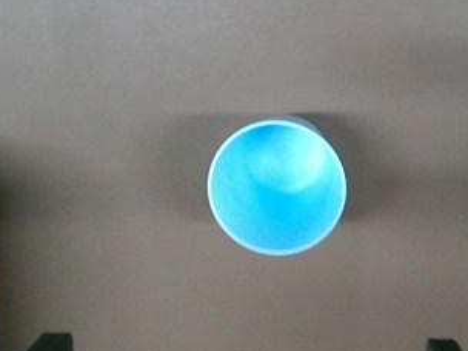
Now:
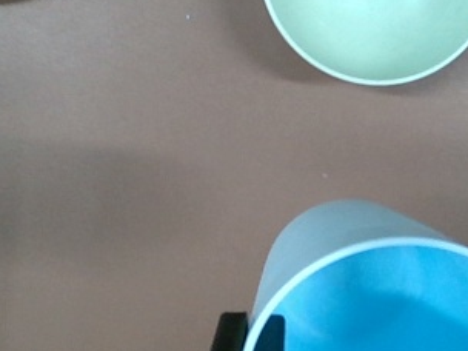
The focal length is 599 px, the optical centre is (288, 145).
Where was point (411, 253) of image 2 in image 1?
out of view
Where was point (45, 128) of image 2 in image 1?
[385, 72]
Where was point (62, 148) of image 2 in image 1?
[403, 90]
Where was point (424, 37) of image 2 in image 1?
out of view
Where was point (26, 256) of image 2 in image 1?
[376, 198]
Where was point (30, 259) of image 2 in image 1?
[379, 201]
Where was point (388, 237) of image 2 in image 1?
out of view
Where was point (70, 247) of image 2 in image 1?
[417, 184]
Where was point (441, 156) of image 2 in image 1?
out of view
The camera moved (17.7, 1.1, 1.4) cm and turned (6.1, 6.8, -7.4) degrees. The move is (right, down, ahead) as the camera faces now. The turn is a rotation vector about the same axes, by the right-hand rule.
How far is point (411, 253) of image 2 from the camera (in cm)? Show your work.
In image 1: out of view, so can't triangulate
Depth: about 20.4 cm
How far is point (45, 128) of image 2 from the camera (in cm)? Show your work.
In image 1: (385, 72)
Lens distortion: small
Corrected for the turn = (385, 72) rotated by (-6.1, -6.8, 7.4) degrees = (317, 145)
Parallax in x = 317 - 45 = 272 px
Pixels from centre = 317 - 288 = 29 px
Depth = (focal length * move right - pixels from centre * move ahead) / parallax = (599 * 17.7 - 29 * 1.4) / 272 = (10602.3 - 40.6) / 272 = 10561.7 / 272 = 38.8 cm
